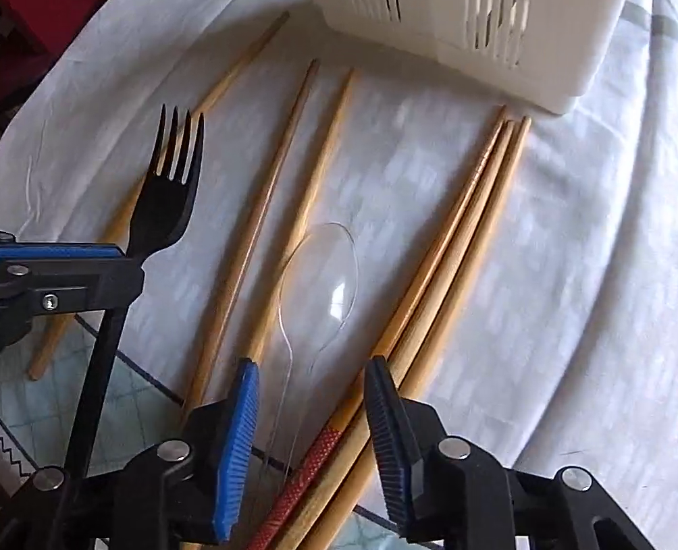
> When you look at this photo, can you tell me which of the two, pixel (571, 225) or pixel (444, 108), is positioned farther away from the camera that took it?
Pixel (444, 108).
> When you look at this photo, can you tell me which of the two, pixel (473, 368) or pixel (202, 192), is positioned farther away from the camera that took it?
Pixel (202, 192).
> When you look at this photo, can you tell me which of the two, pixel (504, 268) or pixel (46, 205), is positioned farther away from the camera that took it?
Pixel (46, 205).
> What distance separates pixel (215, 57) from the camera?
About 20.6 cm.
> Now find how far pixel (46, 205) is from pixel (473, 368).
About 24.4 cm.
